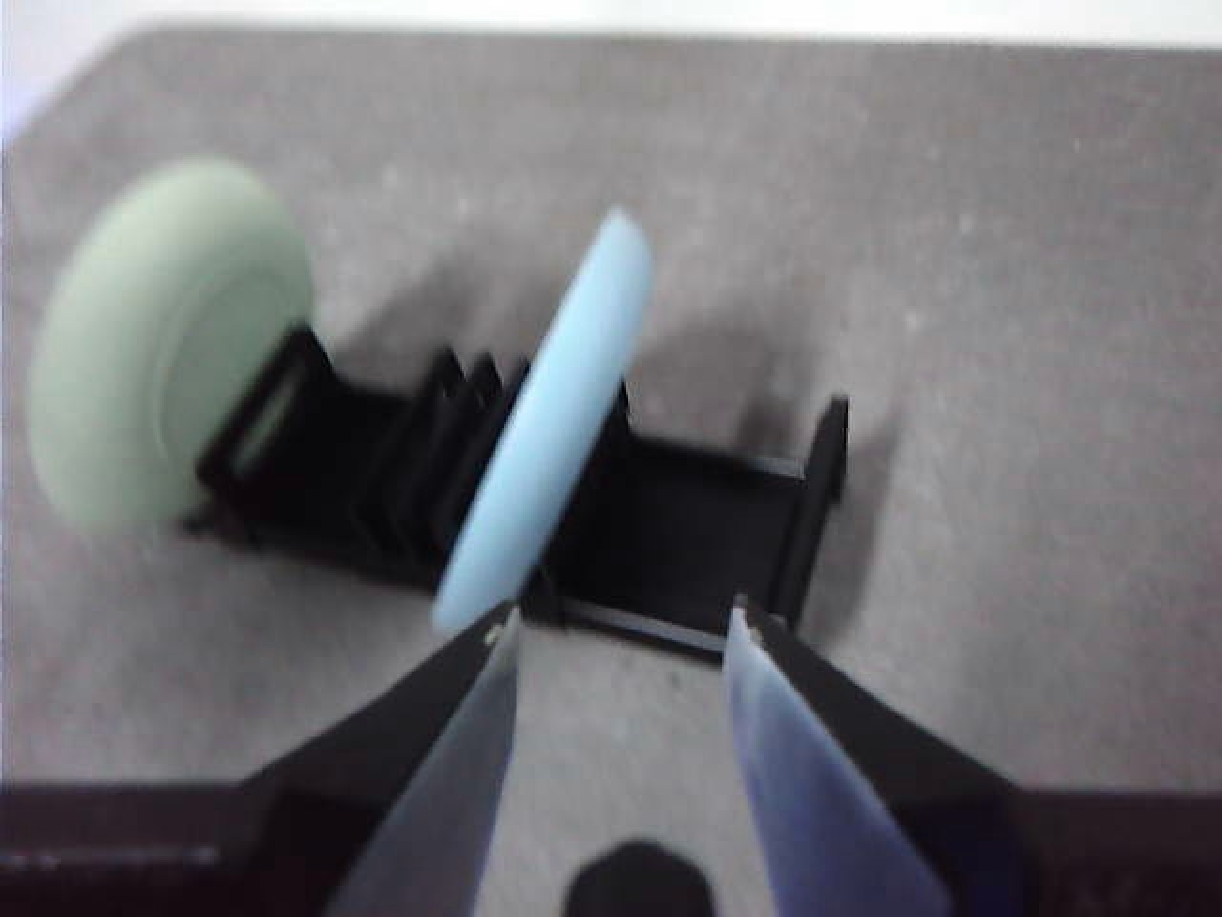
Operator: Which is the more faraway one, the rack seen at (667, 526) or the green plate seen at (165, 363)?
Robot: That would be the rack.
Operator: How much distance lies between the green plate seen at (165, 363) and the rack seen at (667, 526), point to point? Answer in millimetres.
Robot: About 250 millimetres apart.
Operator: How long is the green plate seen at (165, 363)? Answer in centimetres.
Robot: I make the green plate seen at (165, 363) about 18.2 centimetres.
